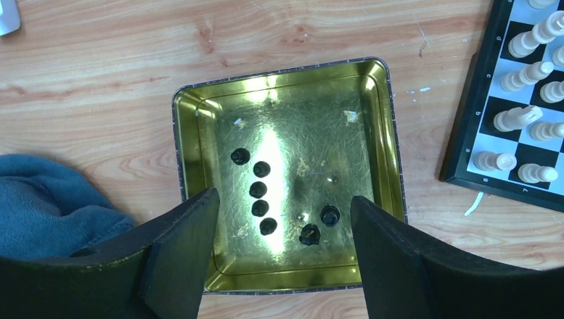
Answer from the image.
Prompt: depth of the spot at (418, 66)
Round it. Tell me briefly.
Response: The spot at (418, 66) has a depth from the camera of 28cm.

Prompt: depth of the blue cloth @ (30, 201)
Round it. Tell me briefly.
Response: The blue cloth @ (30, 201) has a depth from the camera of 26cm.

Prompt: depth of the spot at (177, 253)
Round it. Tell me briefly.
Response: The spot at (177, 253) has a depth from the camera of 9cm.

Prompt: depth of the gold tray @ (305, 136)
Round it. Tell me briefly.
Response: The gold tray @ (305, 136) has a depth from the camera of 29cm.

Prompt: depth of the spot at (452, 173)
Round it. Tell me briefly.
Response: The spot at (452, 173) has a depth from the camera of 26cm.

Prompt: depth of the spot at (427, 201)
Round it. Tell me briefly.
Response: The spot at (427, 201) has a depth from the camera of 28cm.

